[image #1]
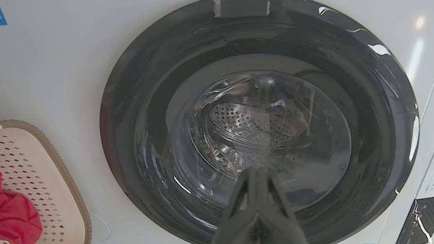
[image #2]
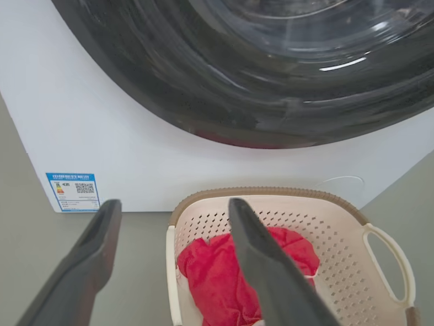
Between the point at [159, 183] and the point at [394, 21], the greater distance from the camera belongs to the point at [159, 183].
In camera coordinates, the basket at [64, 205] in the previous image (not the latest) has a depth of 53.5 cm.
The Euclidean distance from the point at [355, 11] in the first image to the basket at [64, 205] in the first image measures 57.0 cm.
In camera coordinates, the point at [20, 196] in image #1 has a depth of 51.1 cm.
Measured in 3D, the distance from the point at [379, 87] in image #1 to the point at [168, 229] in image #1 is 45.5 cm.
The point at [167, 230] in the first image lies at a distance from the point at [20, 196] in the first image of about 25.7 cm.
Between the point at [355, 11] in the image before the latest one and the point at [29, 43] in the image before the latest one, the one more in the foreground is the point at [355, 11] in the image before the latest one.
